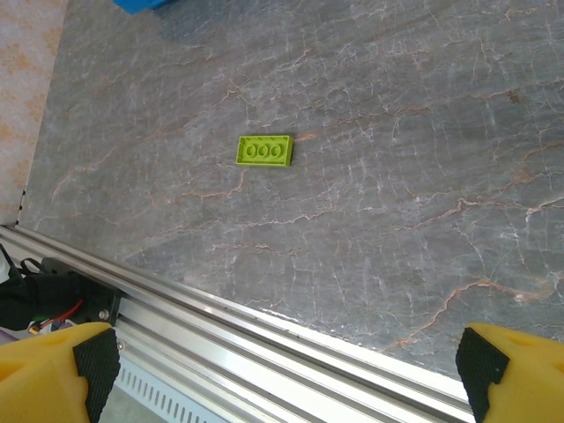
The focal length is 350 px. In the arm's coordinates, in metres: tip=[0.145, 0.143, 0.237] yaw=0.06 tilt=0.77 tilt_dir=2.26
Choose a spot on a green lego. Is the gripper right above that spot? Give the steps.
Green lego: pixel (263, 150)
Going straight down, the gripper lands at: (421, 284)
Gap right in the picture ≈ -0.154 m
Gap up in the picture ≈ 0.139 m
Picture right, in the arm's axes = (cos(yaw), sin(yaw)) = (cos(0.06), sin(0.06)) = (0.998, 0.060)
Picture up, in the arm's axes = (-sin(yaw), cos(yaw)) = (-0.060, 0.998)
Move = gap right × picture right + gap up × picture up = -0.154 × (0.998, 0.060) + 0.139 × (-0.060, 0.998) = (-0.162, 0.129) m
Goal = tip + move = (0.145, 0.143) + (-0.162, 0.129) = (-0.017, 0.272) m
Length of the move = √((-0.162)² + 0.129²) = 0.207 m
Lined up (within 0.02 m)? 0.207 ≥ 0.02, so no
